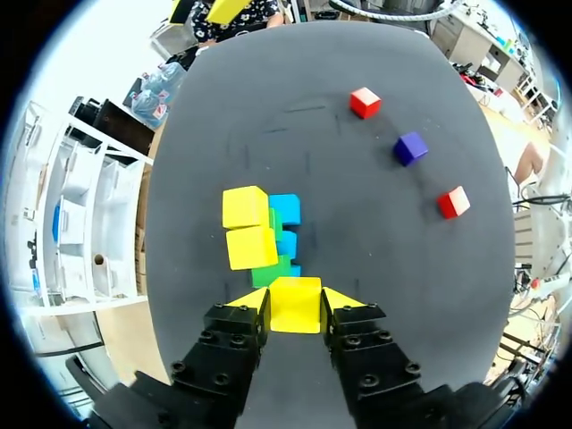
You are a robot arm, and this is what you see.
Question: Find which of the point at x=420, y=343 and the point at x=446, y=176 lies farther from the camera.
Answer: Probably the point at x=446, y=176.

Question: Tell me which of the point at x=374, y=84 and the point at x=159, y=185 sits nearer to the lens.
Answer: The point at x=374, y=84, I think.

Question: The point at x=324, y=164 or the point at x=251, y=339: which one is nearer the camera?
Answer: the point at x=251, y=339

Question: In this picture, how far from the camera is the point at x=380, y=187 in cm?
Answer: Around 21cm.

